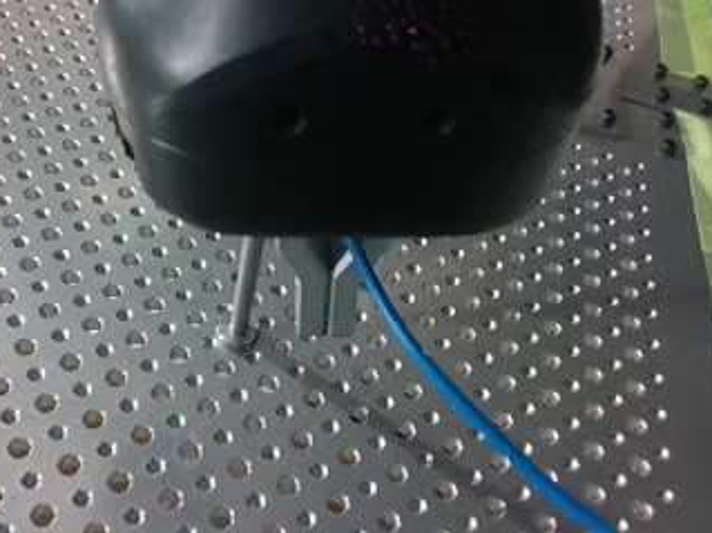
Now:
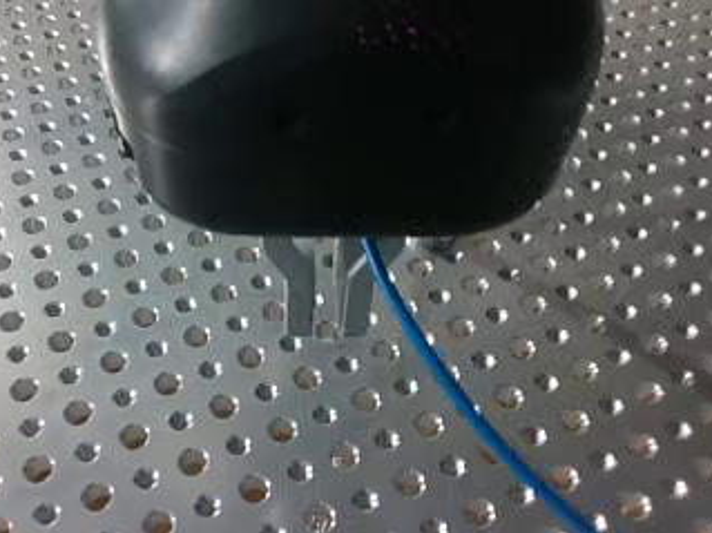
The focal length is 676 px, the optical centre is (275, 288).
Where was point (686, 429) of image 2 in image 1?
[422, 503]
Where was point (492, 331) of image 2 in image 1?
[279, 425]
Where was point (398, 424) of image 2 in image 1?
[197, 518]
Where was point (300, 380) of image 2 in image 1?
[114, 482]
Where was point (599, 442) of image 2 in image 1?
[356, 520]
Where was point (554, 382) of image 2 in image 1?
[325, 469]
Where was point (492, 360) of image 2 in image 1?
[278, 452]
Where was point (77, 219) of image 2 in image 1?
out of view
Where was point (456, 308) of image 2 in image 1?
[251, 406]
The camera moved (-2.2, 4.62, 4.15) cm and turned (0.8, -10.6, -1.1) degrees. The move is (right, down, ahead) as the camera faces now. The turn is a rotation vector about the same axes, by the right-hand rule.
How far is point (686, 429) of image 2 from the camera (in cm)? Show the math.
Same point in image 1: (422, 503)
Lens distortion: small
Corrected for the turn = (422, 503) rotated by (-0.8, 10.6, 1.1) degrees = (557, 531)
Shift in x = 557 − 686 = -129 px
Pixels from centre = 557 − 275 = 282 px
Depth = (focal length × move right − pixels from centre × move ahead) ÷ shift = (676 × (-2.2) − 282 × 4.15) ÷ (-129) = (-1487.2 − 1170.3) ÷ (-129) = -2657.5 ÷ (-129) = 20.6 cm
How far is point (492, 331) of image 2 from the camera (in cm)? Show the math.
Same point in image 1: (279, 425)
Lens distortion: small
Corrected for the turn = (279, 425) rotated by (-0.8, 10.6, 1.1) degrees = (403, 439)
Shift in y = 439 − 331 = 108 px
Pixels from centre = 439 − 288 = 151 px
Depth = (focal length × move down − pixels from centre × move ahead) ÷ shift = (676 × 4.62 − 151 × 4.15) ÷ 108 = (3123.12 − 626.65) ÷ 108 = 2496.47 ÷ 108 = 23.1 cm
